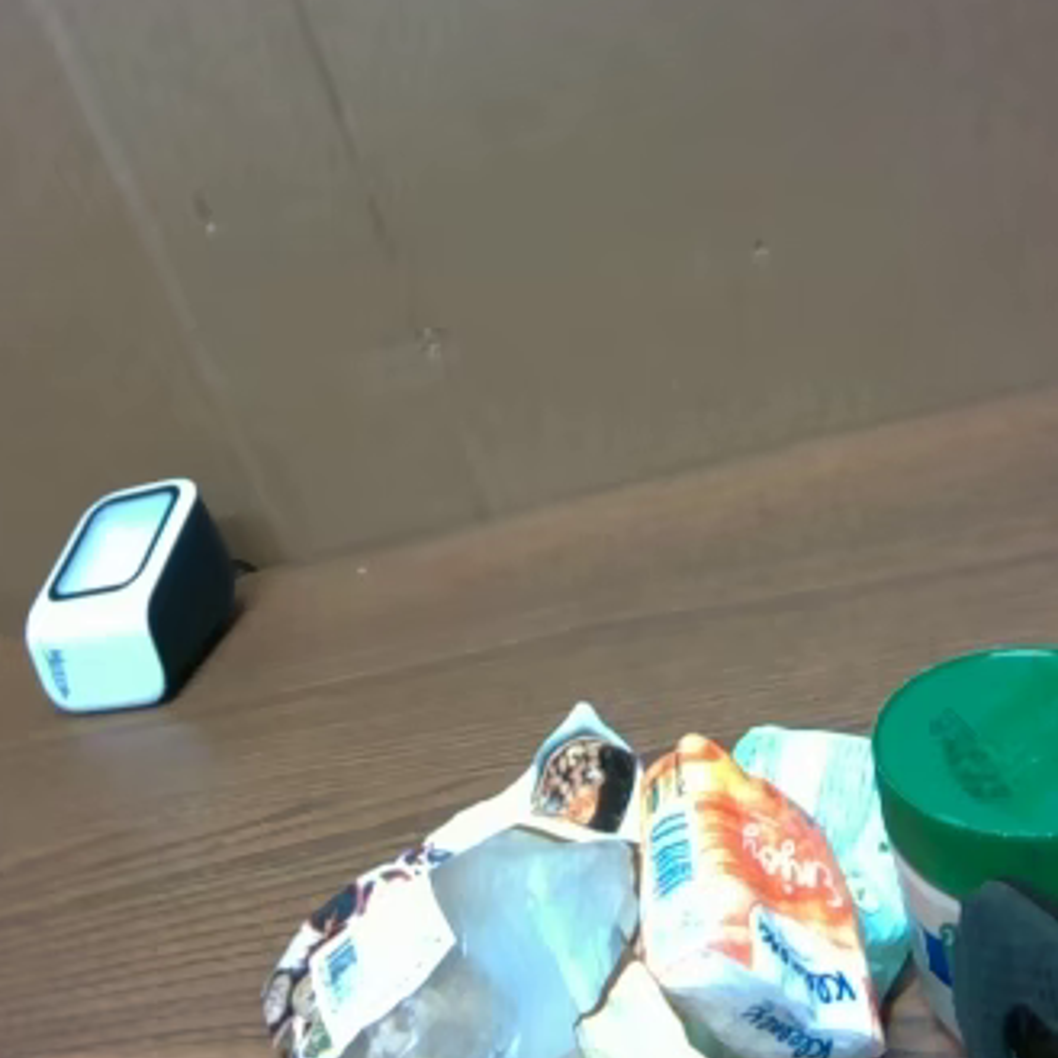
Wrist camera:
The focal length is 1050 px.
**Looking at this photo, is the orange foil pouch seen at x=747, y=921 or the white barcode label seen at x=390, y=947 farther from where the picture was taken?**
The white barcode label.

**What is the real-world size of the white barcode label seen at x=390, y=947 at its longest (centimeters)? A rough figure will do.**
Roughly 5 cm.

